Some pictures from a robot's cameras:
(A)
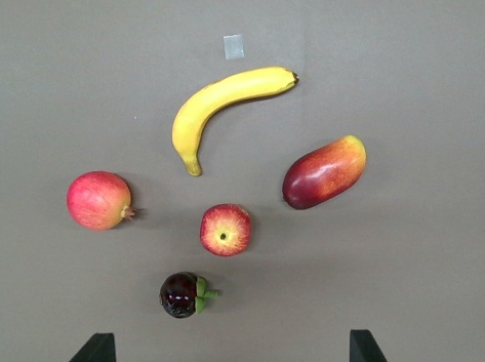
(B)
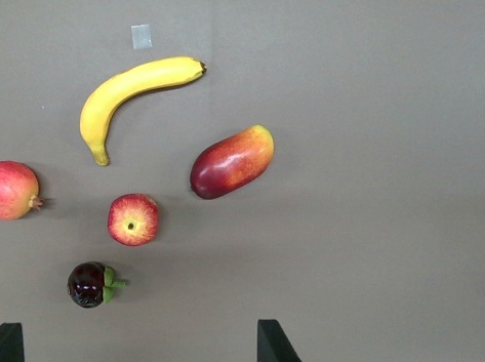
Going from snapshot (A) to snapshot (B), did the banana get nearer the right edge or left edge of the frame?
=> left edge
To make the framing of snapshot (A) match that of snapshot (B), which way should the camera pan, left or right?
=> right
